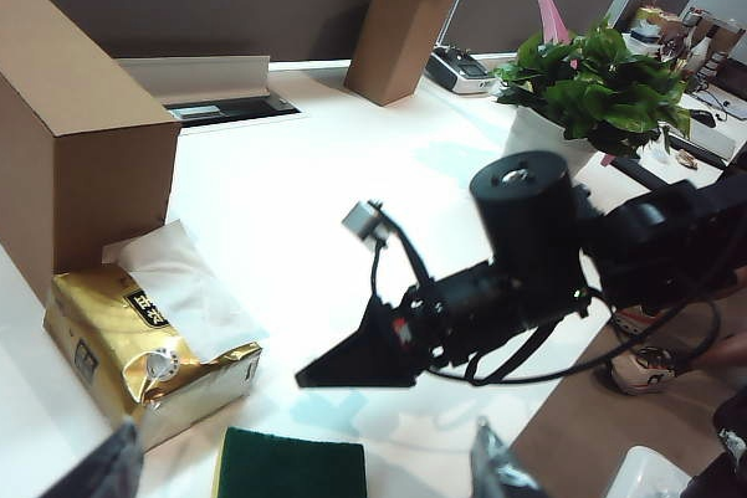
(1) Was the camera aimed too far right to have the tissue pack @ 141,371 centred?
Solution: yes
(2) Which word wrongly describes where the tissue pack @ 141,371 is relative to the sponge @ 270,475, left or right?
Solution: right
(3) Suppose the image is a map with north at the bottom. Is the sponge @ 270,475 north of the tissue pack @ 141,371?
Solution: yes
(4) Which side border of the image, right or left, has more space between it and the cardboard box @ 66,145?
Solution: right
